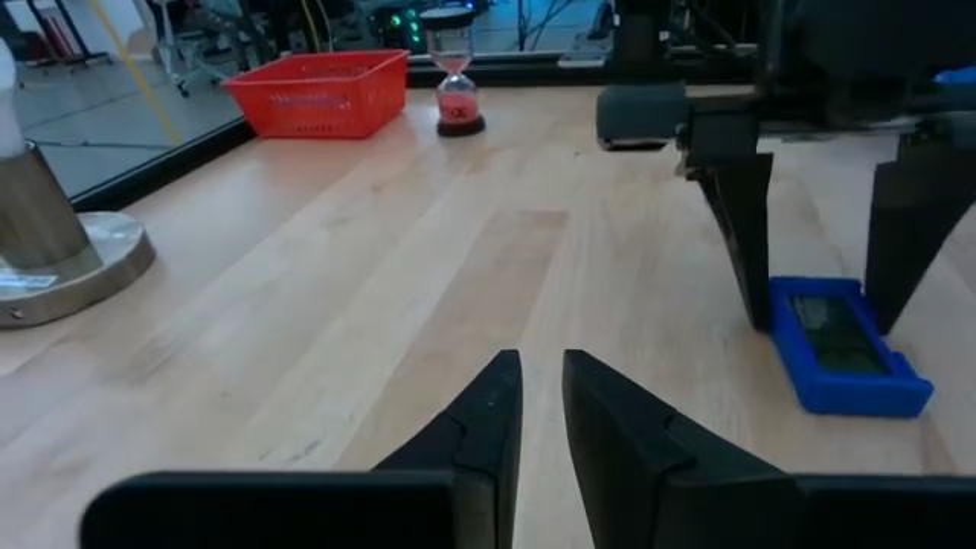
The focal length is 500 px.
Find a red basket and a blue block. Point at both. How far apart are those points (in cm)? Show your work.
Red basket: pixel (321, 93), depth: about 44.2 cm
Blue block: pixel (889, 395), depth: about 16.4 cm
Gap across the image: about 35.4 cm
Depth gap = 44.2 - 16.4 = 27.8 cm
Distance = sqrt(gap across the image^2 + depth gap^2) = sqrt(35.4^2 + 27.8^2) = 45.0 cm
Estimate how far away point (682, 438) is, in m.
0.066
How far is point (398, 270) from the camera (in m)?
0.275
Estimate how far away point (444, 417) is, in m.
0.073
